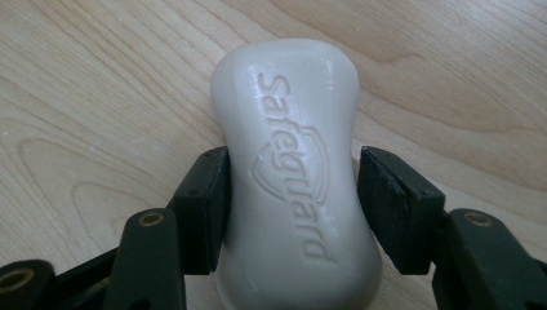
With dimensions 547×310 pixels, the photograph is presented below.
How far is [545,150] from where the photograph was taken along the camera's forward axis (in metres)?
0.112

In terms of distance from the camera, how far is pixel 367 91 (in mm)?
116

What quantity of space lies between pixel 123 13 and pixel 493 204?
0.173 m

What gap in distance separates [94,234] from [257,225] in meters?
0.074

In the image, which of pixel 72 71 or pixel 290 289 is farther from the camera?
pixel 72 71

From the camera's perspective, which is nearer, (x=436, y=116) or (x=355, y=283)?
(x=355, y=283)

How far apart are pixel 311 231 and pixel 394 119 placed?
0.068 m

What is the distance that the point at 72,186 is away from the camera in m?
0.110

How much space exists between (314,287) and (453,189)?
0.246 feet

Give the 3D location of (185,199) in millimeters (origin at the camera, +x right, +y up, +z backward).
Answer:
(-20, -10, -64)

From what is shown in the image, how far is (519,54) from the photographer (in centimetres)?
11.9

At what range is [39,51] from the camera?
0.395 feet

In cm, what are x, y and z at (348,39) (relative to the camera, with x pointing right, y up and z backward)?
(3.3, 5.0, -12.0)

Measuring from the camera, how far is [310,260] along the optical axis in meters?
0.070

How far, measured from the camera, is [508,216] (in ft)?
0.352

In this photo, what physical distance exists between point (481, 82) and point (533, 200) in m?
0.051

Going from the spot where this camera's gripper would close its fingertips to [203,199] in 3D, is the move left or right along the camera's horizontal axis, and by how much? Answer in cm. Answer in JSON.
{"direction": "left", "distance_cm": 2.5}

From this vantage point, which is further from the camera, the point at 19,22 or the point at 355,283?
the point at 19,22

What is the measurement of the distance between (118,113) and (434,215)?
0.385ft

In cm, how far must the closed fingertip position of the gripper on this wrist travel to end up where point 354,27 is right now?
6.8

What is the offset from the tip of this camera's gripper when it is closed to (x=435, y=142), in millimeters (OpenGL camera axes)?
(57, 11, 0)

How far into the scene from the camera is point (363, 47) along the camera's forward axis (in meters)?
0.120

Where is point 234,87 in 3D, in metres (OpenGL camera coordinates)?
(-0.011, 0.019, -0.077)

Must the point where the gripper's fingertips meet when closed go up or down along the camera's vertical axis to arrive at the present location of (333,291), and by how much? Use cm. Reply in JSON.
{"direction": "down", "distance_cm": 2.8}

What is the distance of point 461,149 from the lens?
11.2 cm
